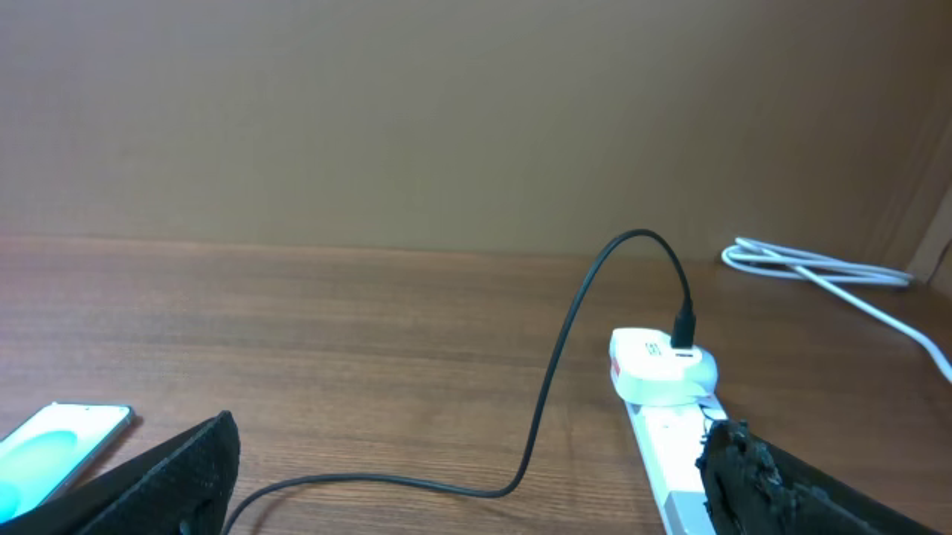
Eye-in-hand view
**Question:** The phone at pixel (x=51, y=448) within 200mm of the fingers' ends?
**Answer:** no

